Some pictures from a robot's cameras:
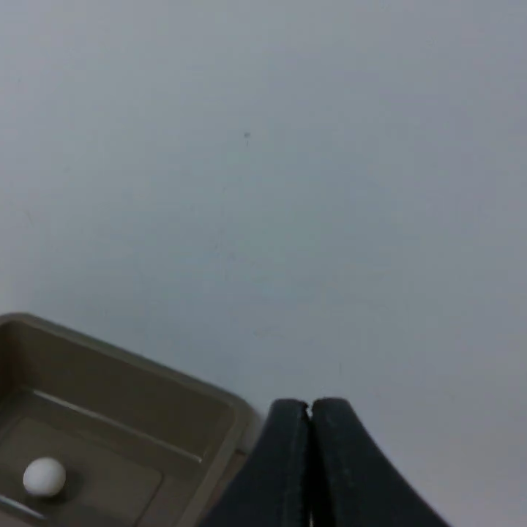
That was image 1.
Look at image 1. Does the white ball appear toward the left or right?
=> Left
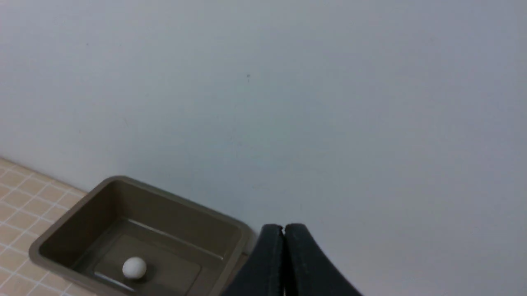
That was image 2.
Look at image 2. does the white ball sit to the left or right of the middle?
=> Left
